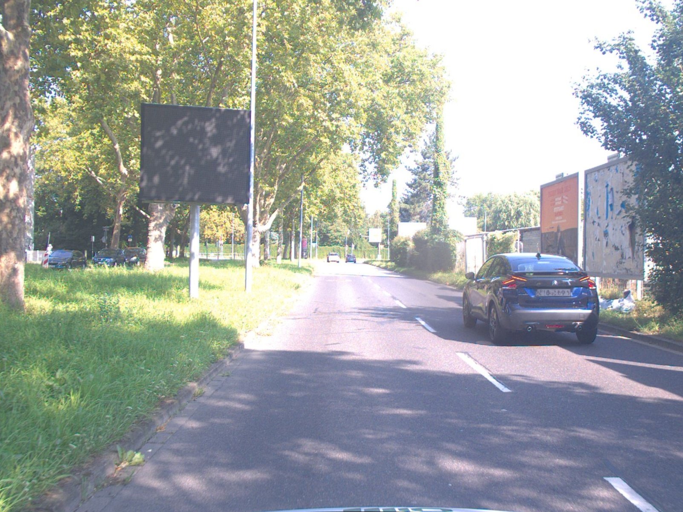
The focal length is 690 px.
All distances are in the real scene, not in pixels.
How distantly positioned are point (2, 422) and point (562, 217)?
18.5 m

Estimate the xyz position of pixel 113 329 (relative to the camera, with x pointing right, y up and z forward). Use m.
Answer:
(-2.86, -0.89, 8.77)

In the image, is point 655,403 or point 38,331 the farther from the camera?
point 38,331

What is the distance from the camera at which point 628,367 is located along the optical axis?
8941mm

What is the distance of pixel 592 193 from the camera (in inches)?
721

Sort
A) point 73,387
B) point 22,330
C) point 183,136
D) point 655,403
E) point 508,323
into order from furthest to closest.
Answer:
point 183,136 → point 508,323 → point 22,330 → point 655,403 → point 73,387

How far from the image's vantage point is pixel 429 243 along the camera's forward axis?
155ft

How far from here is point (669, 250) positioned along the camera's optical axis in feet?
43.0

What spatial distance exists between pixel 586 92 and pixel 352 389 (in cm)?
875

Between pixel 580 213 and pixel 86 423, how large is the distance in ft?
54.5

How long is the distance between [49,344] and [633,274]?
12.9 metres

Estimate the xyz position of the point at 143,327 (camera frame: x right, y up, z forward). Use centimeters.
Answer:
(-265, -91, 932)

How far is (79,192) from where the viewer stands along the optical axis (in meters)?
70.8

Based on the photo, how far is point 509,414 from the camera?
642 centimetres

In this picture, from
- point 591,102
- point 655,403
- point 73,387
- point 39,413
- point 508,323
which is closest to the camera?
point 39,413

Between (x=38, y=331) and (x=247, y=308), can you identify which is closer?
(x=38, y=331)

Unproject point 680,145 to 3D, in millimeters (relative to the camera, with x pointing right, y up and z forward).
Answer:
(5988, 1856, 11999)

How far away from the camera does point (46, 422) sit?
16.1 ft

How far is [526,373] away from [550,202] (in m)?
14.4

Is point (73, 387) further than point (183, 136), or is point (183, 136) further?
point (183, 136)

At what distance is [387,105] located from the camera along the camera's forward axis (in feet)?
109

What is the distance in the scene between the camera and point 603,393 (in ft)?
23.9

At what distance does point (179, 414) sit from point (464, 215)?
64903mm
